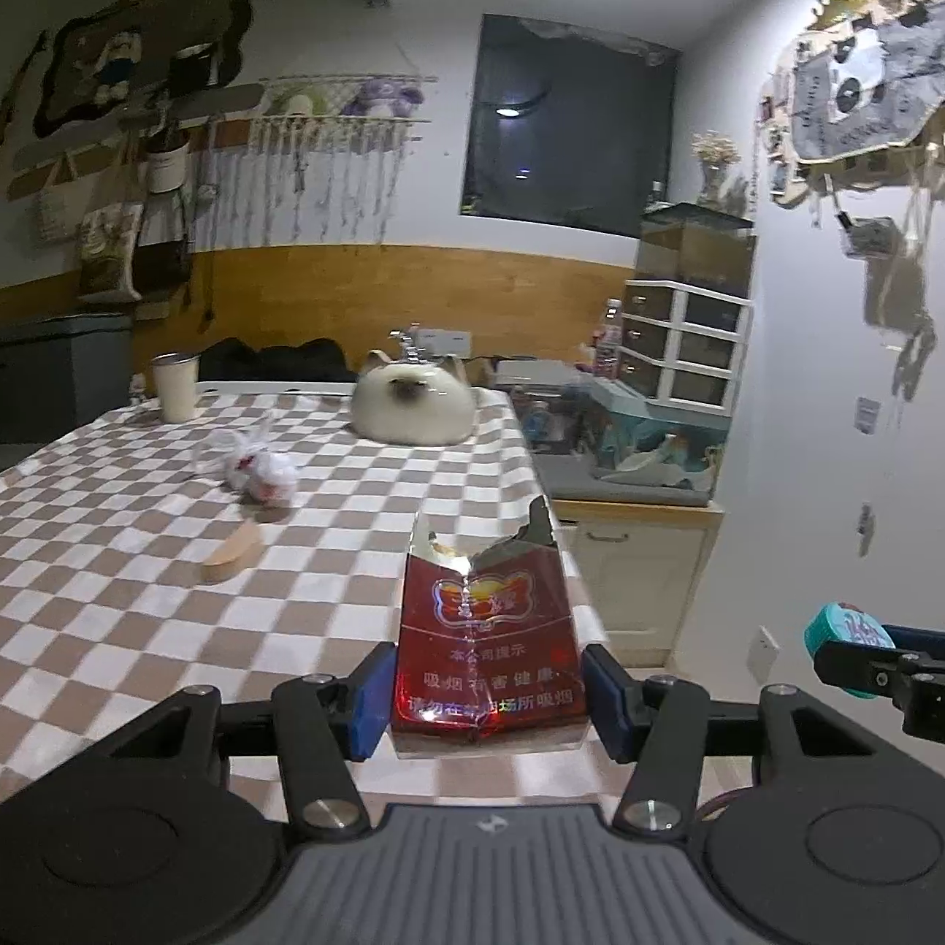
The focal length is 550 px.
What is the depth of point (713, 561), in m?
1.31
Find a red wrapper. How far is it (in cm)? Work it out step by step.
Position in the image: (486, 626)
Opposite edges: (399, 637), (569, 606)
Span in the image = √((569 - 399)² + (637 - 606)²) = 173 px
Real span ≈ 4.7 cm
Distance = focal length × real span / span in the image = 550 × 4.7 / 173 = 14.9 cm
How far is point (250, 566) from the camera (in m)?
0.40
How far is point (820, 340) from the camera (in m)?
0.87
